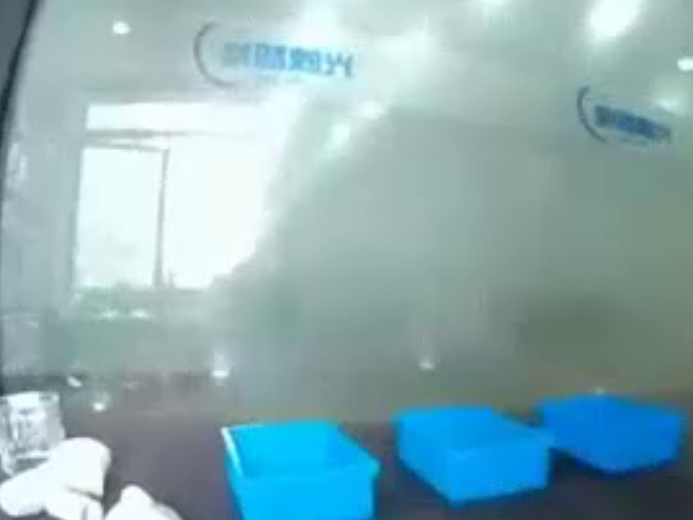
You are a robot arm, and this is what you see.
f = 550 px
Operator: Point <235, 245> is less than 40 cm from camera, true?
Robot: no
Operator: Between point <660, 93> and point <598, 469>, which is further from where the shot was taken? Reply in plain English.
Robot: Looks like point <660, 93>.
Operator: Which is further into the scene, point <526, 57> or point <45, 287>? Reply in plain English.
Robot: Point <526, 57> is the more distant one.
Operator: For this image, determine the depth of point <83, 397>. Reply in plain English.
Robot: 70.2 cm from the camera.
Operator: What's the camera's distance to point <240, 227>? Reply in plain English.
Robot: That's 75.9 cm.
